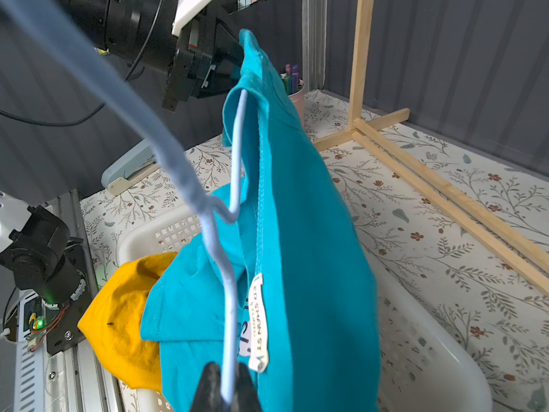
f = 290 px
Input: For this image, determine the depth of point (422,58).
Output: Close to 66.3 centimetres.
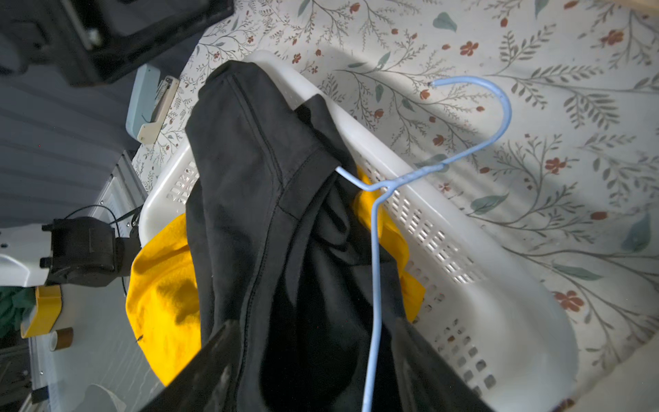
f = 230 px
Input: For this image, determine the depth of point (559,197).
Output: Close to 19.8 centimetres.
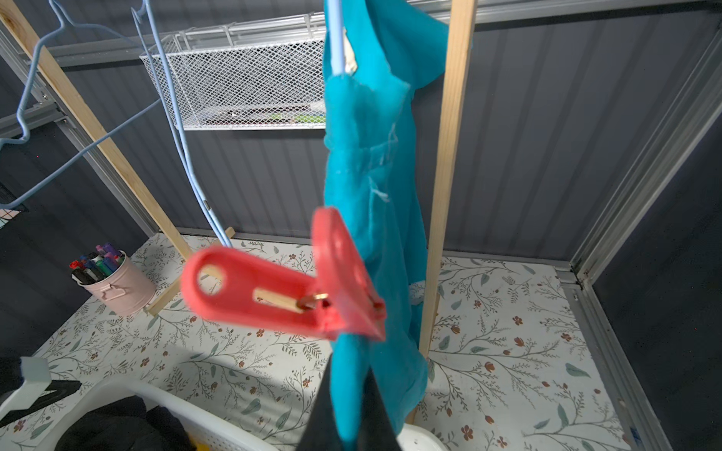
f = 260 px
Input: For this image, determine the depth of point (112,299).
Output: Close to 55.2 centimetres.
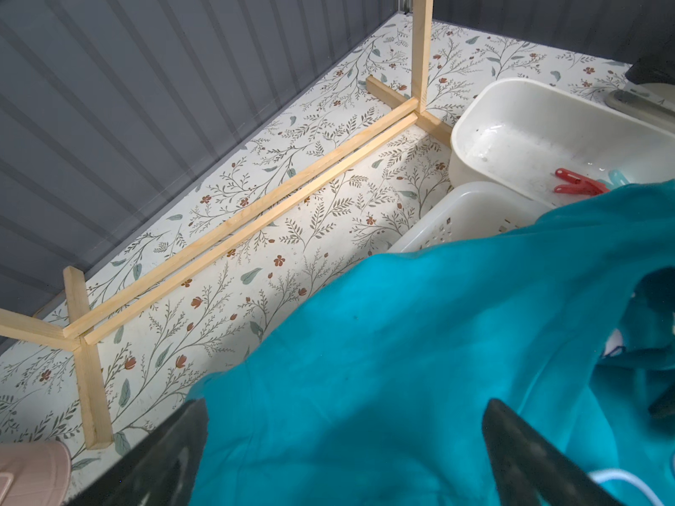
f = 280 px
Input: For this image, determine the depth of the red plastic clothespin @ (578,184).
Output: Close to 36.0 centimetres.
